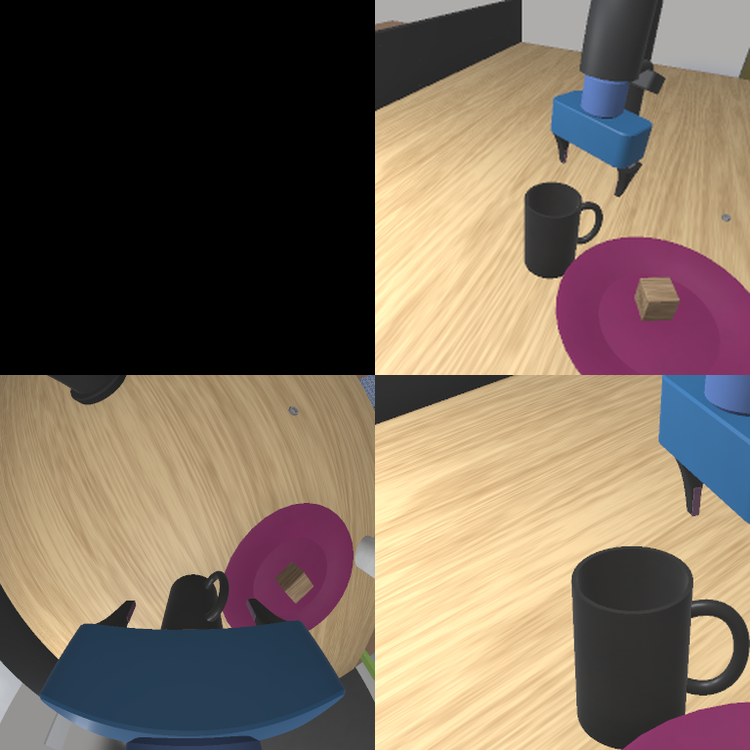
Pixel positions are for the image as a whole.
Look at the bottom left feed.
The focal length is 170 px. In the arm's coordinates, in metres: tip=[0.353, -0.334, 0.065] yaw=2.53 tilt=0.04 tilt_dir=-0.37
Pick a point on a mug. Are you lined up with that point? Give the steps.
Mug: pixel (196, 602)
Spot straight below the gripper: (193, 554)
Gap right in the image: about 0.004 m
Gap up in the image: about -0.032 m
Image right, in the arm's axes = (cos(yaw), sin(yaw)) = (cos(2.53), sin(2.53)) = (-0.819, 0.574)
Image up, in the arm's axes = (-sin(yaw), cos(yaw)) = (-0.574, -0.819)
Move = gap right * image right + gap up * image up = 0.004 * (-0.819, 0.574) + (-0.032) * (-0.574, -0.819) = (0.015, 0.029) m
New position = tip + move = (0.353, -0.334) + (0.015, 0.029) = (0.368, -0.305) m
Distance to move = sqrt(0.015^2 + 0.029^2) = 0.033 m
Lined up (within 0.02 m)? 0.033 >= 0.02, so no
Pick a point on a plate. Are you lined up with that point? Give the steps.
Plate: pixel (281, 546)
Spot straight below the gripper: (193, 554)
Gap right in the image: about 0.125 m
Gap up in the image: about 0.015 m
Image right, in the arm's axes = (cos(yaw), sin(yaw)) = (cos(2.53), sin(2.53)) = (-0.819, 0.574)
Image up, in the arm's axes = (-sin(yaw), cos(yaw)) = (-0.574, -0.819)
Move = gap right * image right + gap up * image up = 0.125 * (-0.819, 0.574) + 0.015 * (-0.574, -0.819) = (-0.111, 0.059) m
New position = tip + move = (0.353, -0.334) + (-0.111, 0.059) = (0.242, -0.275) m
Distance to move = sqrt((-0.111)^2 + 0.059^2) = 0.126 m
Lined up (within 0.02 m)? 0.126 >= 0.02, so no
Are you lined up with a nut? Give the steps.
Nut: pixel (292, 412)
Spot straight below the gripper: (193, 554)
Gap right in the image: about 0.137 m
Gap up in the image: about 0.212 m
Image right, in the arm's axes = (cos(yaw), sin(yaw)) = (cos(2.53), sin(2.53)) = (-0.819, 0.574)
Image up, in the arm's axes = (-sin(yaw), cos(yaw)) = (-0.574, -0.819)
Move = gap right * image right + gap up * image up = 0.137 * (-0.819, 0.574) + 0.212 * (-0.574, -0.819) = (-0.234, -0.095) m
New position = tip + move = (0.353, -0.334) + (-0.234, -0.095) = (0.119, -0.429) m
Distance to move = sqrt((-0.234)^2 + (-0.095)^2) = 0.253 m
Lined up (within 0.02 m)? 0.253 >= 0.02, so no
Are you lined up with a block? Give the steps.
Block: pixel (294, 582)
Spot straight below the gripper: (193, 554)
Gap right in the image: about 0.135 m
Gap up in the image: about -0.023 m
Image right, in the arm's axes = (cos(yaw), sin(yaw)) = (cos(2.53), sin(2.53)) = (-0.819, 0.574)
Image up, in the arm's axes = (-sin(yaw), cos(yaw)) = (-0.574, -0.819)
Move = gap right * image right + gap up * image up = 0.135 * (-0.819, 0.574) + (-0.023) * (-0.574, -0.819) = (-0.097, 0.096) m
New position = tip + move = (0.353, -0.334) + (-0.097, 0.096) = (0.256, -0.238) m
Distance to move = sqrt((-0.097)^2 + 0.096^2) = 0.136 m
Lined up (within 0.02 m)? 0.136 >= 0.02, so no
